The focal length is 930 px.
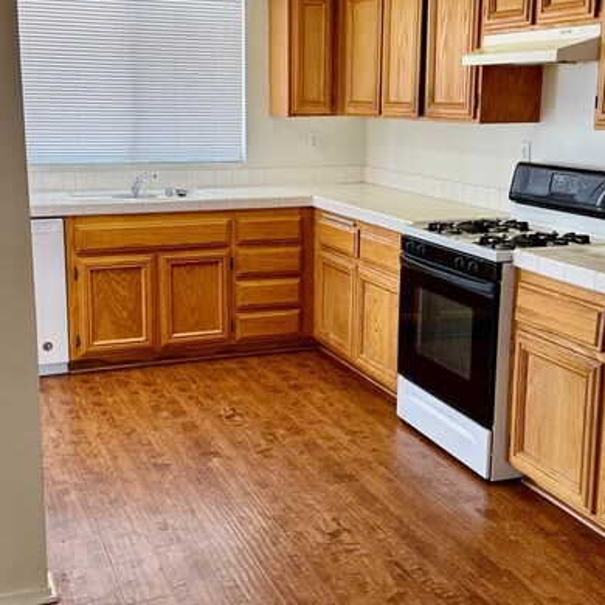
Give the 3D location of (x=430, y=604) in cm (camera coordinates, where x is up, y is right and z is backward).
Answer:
(-89, 38, -276)

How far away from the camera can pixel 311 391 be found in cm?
474

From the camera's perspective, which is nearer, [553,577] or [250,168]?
[553,577]

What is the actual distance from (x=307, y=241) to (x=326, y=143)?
33.8 inches

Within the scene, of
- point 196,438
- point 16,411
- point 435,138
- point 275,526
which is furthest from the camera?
point 435,138

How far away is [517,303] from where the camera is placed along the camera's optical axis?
11.4 ft

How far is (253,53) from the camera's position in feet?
18.5

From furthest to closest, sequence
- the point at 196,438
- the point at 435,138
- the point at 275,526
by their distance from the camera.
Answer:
the point at 435,138
the point at 196,438
the point at 275,526

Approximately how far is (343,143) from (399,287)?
1.86 m

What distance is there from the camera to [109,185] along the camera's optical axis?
5.45 metres

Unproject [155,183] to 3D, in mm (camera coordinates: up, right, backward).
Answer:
(712, -878, -5540)

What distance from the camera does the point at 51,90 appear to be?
206 inches

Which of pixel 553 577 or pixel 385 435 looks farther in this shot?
pixel 385 435

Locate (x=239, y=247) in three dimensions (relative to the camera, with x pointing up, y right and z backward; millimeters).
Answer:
(308, -350, -5165)

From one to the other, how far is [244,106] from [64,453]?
8.67ft

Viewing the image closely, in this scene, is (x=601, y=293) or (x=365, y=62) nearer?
(x=601, y=293)

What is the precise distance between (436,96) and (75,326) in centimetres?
221

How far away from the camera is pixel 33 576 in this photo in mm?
2715

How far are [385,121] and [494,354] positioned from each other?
2.49 m

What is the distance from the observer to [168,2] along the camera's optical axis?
5.42m

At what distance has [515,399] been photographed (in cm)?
350

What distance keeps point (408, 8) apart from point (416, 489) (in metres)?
2.45

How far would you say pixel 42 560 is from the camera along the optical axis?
272 centimetres
